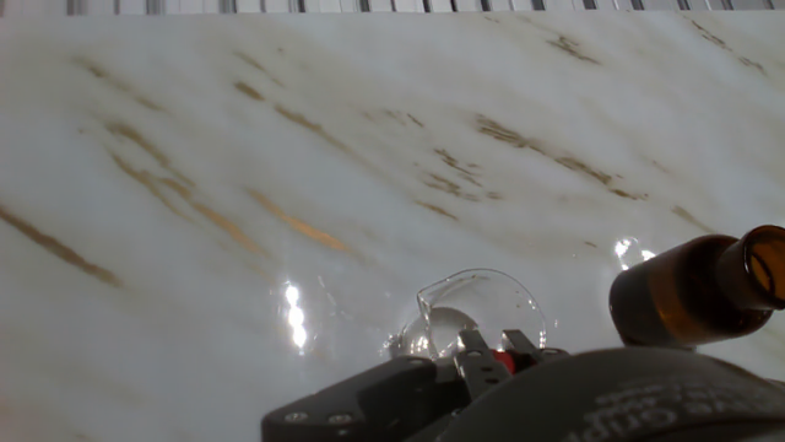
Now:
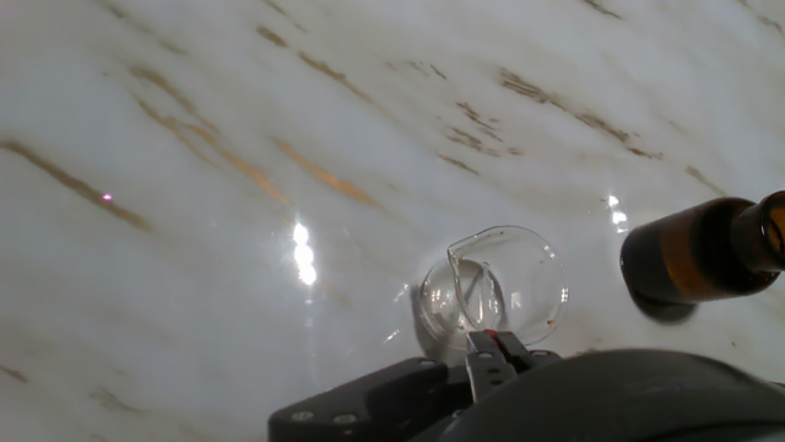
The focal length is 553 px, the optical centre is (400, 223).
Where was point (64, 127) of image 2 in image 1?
[38, 184]
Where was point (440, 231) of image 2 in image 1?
[420, 278]
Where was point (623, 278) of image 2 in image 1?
[613, 322]
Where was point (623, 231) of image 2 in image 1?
[611, 274]
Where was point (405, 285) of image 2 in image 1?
[389, 336]
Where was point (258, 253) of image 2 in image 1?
[230, 306]
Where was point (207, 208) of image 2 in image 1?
[180, 261]
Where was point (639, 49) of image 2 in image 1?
[617, 93]
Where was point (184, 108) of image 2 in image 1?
[159, 163]
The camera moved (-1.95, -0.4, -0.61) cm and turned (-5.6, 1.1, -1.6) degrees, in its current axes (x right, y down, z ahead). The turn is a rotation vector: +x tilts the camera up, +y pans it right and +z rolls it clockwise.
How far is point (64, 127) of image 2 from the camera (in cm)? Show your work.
Match in image 1: (38, 184)
Lens distortion: small
Without the rotation = (38, 184) rotated by (5.6, -1.1, 1.6) degrees = (20, 118)
Parallax in x = 20 - 64 = -44 px
Pixels from centre = 20 - 400 = -380 px
Depth = (focal length * move right - pixels from centre * move ahead) / parallax = (553 * (-1.95) - (-380) * (-0.61)) / (-44) = (-1078.35 - 231.8) / (-44) = -1310.15 / (-44) = 29.8 cm
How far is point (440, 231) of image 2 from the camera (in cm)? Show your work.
Match in image 1: (420, 278)
Lens distortion: small
Without the rotation = (420, 278) rotated by (5.6, -1.1, 1.6) degrees = (409, 224)
Parallax in x = 409 - 440 = -31 px
Pixels from centre = 409 - 400 = 9 px
Depth = (focal length * move right - pixels from centre * move ahead) / parallax = (553 * (-1.95) - 9 * (-0.61)) / (-31) = (-1078.35 - (-5.49)) / (-31) = -1072.86 / (-31) = 34.6 cm
